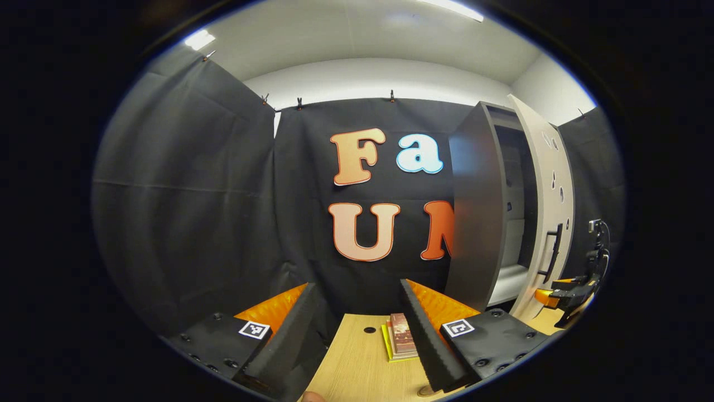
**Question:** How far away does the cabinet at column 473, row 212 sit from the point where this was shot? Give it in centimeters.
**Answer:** 47.5 cm

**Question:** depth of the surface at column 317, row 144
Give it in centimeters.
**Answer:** 90.8 cm

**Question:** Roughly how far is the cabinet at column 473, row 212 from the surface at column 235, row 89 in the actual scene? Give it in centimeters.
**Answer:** 110.1 cm

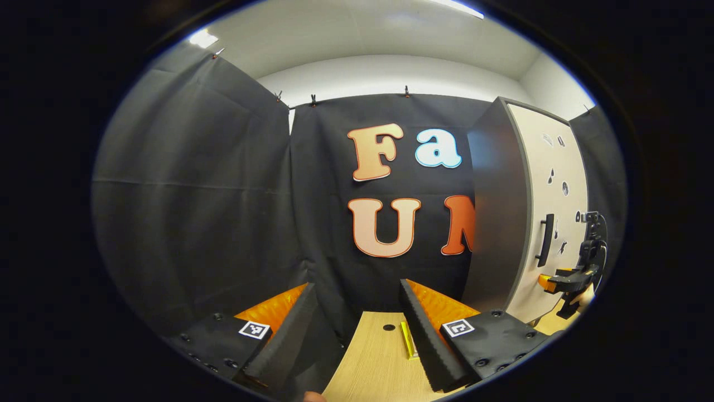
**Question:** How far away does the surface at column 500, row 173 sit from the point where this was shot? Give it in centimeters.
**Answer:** 39.8 cm

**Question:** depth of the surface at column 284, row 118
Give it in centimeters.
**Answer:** 88.5 cm

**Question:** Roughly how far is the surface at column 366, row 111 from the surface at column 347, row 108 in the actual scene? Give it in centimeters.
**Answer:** 12.0 cm

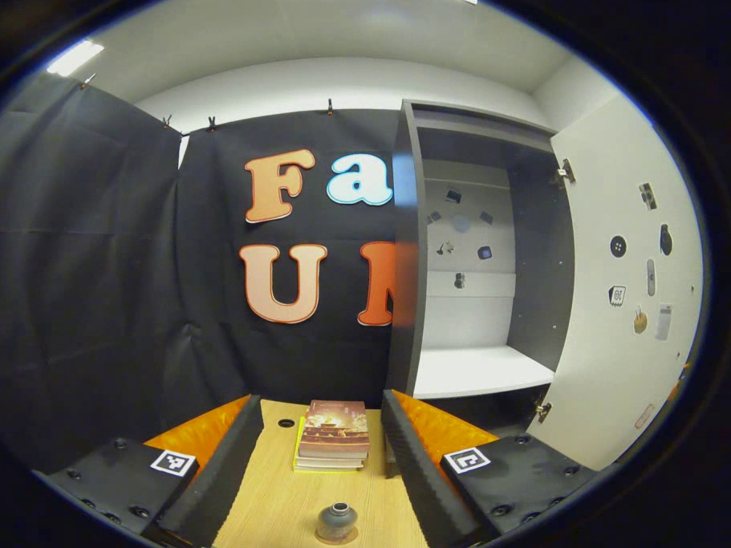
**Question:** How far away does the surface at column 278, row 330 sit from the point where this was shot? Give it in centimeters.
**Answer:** 88.8 cm

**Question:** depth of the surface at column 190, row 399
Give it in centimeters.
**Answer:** 74.8 cm

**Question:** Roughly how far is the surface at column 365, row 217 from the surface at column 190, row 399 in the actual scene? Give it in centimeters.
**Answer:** 107.5 cm

